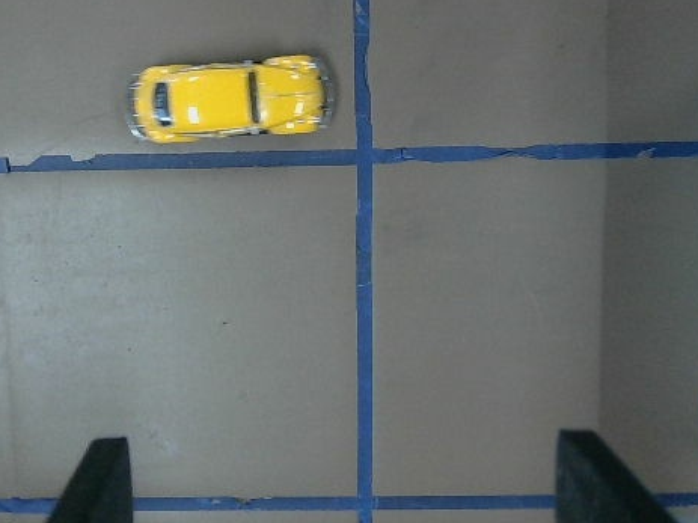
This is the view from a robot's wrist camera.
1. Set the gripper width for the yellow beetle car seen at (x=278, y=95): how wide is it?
roughly 4.3 cm
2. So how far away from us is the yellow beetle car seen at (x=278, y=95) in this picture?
Roughly 42.8 cm from the viewpoint.
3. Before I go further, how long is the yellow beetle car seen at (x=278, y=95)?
Approximately 12.9 cm.
